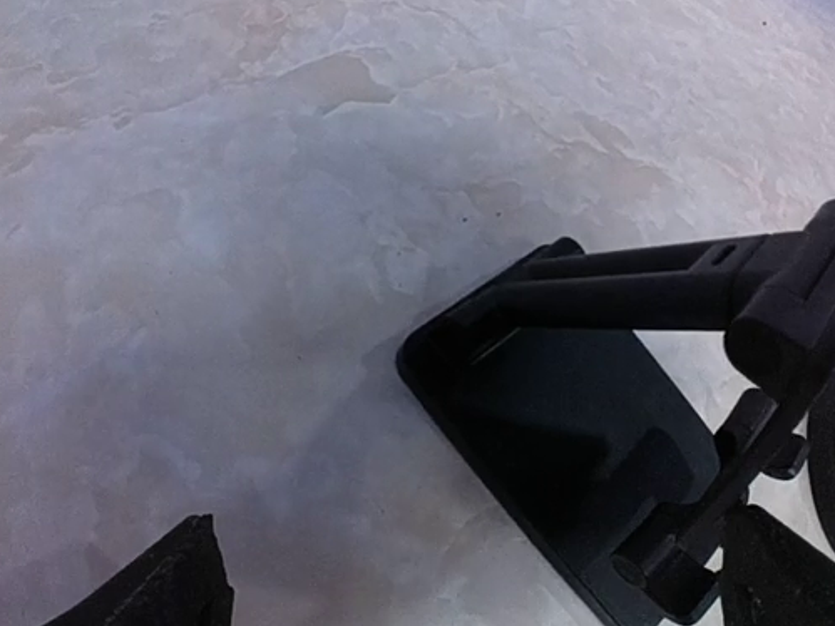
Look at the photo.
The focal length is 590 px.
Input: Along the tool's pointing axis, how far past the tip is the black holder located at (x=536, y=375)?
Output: ~80mm.
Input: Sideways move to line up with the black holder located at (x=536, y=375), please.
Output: 21mm right.
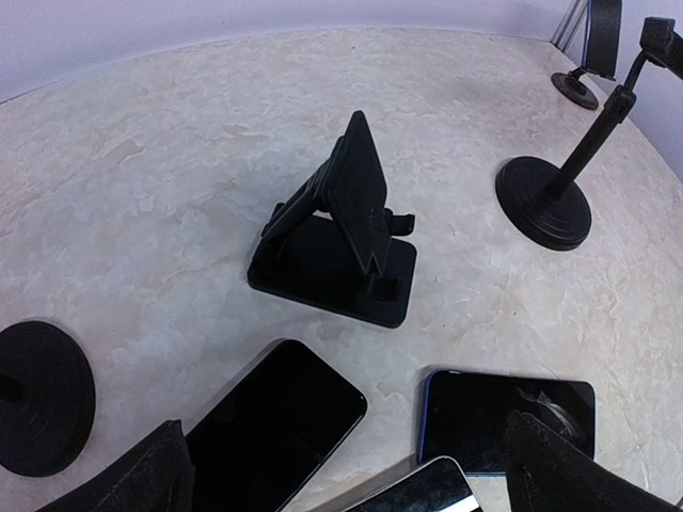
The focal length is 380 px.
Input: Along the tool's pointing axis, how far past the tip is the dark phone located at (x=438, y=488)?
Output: ~50mm.
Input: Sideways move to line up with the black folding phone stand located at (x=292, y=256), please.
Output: 36mm left.
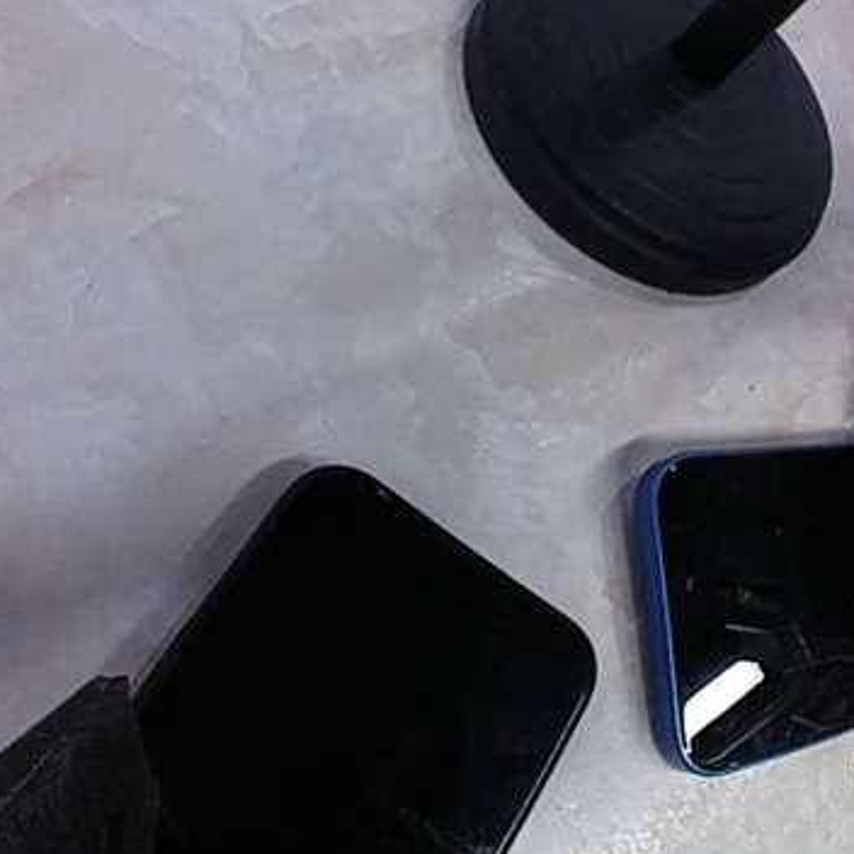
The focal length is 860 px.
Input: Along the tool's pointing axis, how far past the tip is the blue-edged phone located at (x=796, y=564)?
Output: ~76mm.
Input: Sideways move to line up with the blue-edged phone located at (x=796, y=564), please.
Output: 69mm right.
